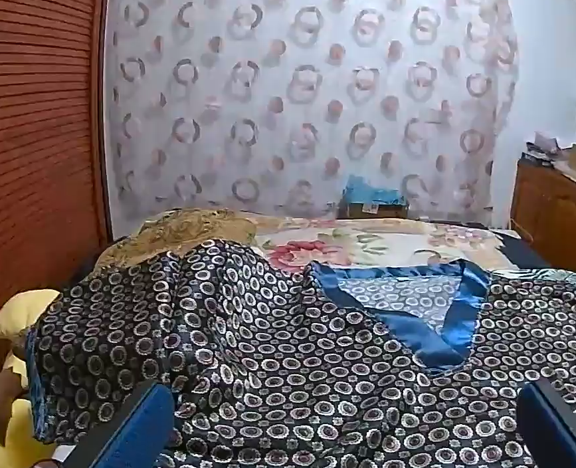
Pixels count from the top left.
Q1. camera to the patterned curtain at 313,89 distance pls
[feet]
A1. Approximately 6.8 feet.

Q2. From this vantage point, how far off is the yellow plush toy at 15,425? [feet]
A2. Approximately 1.1 feet.

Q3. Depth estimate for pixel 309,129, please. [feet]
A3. Approximately 7.1 feet.

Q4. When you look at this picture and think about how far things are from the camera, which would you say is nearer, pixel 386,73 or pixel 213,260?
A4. Pixel 213,260.

